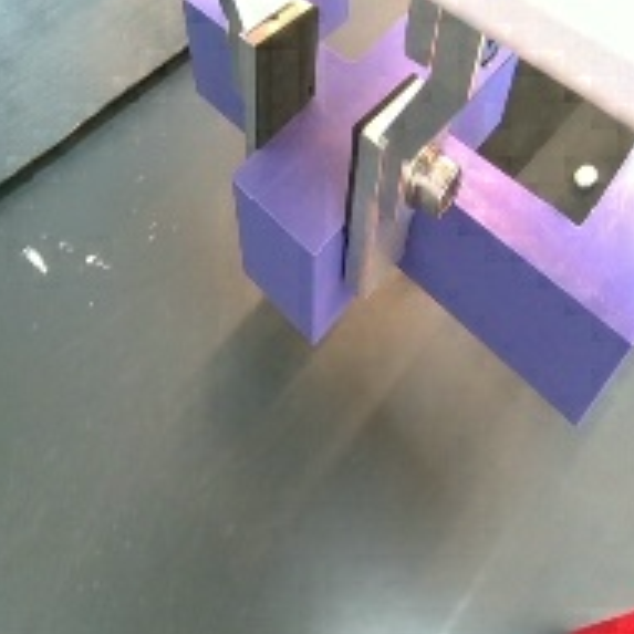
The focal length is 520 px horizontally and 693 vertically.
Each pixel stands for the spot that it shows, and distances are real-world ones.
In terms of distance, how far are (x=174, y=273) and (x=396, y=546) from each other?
0.139 metres

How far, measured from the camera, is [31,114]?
264mm

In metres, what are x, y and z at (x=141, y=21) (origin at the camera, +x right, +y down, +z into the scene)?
(-0.100, -0.126, 0.289)

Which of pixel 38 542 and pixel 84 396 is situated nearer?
pixel 38 542

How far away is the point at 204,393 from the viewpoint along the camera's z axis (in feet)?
0.747

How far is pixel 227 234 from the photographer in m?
0.262

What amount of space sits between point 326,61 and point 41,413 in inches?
6.43

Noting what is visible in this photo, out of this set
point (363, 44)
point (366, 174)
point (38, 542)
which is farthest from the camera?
point (363, 44)

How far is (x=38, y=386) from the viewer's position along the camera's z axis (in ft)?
0.738

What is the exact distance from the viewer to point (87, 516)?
0.670 feet

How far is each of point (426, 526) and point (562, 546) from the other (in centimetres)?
5.4

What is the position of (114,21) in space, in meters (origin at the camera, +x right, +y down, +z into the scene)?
(-0.113, -0.123, 0.282)

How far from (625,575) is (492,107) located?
14.5 cm

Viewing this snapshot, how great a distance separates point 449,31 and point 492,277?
6.1 cm

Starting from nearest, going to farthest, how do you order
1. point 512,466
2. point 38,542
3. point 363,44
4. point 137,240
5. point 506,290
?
point 506,290 < point 38,542 < point 512,466 < point 137,240 < point 363,44

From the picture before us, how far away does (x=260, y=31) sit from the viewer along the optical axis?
139 millimetres

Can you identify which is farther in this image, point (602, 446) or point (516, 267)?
point (602, 446)

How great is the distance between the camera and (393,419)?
0.227 meters

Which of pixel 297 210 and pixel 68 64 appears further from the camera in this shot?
pixel 68 64

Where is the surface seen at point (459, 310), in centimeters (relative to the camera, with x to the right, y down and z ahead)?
(4.4, -0.2, 16.2)

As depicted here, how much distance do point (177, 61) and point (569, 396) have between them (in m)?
0.262

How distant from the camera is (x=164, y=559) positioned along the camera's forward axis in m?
0.200

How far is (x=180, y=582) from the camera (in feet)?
0.645
